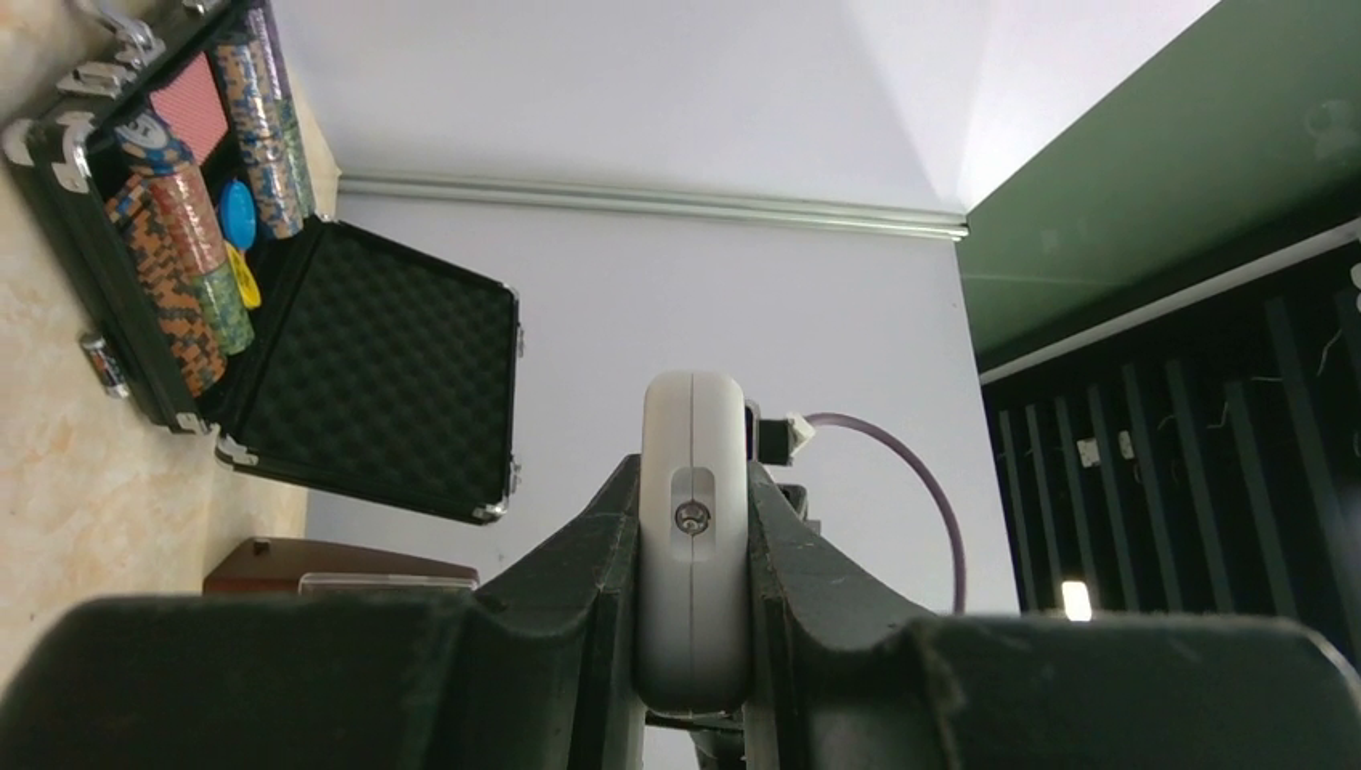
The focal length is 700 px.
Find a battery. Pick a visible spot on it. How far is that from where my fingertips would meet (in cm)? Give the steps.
Where the fingertips would meet: pixel (691, 475), depth: about 14.9 cm
Battery: pixel (92, 344), depth: about 37.9 cm
Forward = object depth - fingertip depth = 37.9 - 14.9 = 23.0 cm
Right of the fingertips: about -33.2 cm
Down from the fingertips: about -4.2 cm
Total distance = sqrt(forward^2 + right^2 + down^2) = sqrt(23.0^2 + (-33.2)^2 + (-4.2)^2) = 40.6 cm
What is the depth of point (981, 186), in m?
1.038
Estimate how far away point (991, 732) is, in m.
0.033
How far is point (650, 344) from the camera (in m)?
0.982
